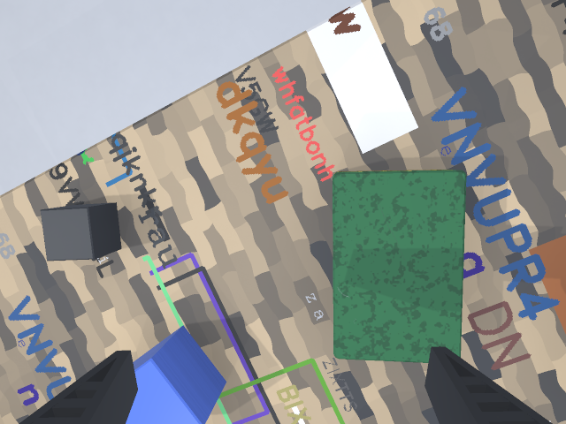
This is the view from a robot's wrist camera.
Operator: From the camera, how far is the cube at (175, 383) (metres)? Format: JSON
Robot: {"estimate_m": 0.199}
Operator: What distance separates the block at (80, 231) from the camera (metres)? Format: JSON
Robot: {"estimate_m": 0.209}
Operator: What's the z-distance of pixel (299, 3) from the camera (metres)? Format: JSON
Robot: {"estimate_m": 0.902}
